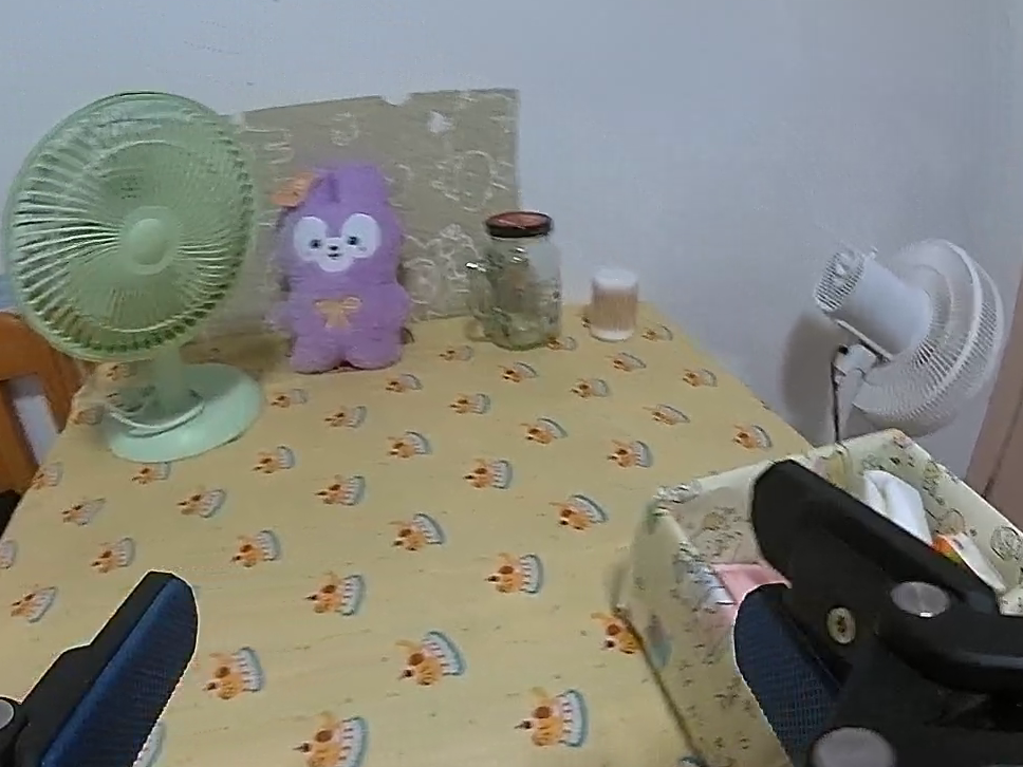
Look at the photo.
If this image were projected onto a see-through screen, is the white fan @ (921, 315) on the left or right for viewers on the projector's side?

Right.

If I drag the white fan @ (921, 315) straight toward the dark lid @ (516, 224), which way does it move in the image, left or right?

Left.

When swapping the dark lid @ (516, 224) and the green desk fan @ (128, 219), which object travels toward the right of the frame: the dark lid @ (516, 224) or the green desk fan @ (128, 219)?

The green desk fan.

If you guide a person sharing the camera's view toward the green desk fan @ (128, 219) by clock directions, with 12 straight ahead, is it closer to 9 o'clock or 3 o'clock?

9 o'clock.

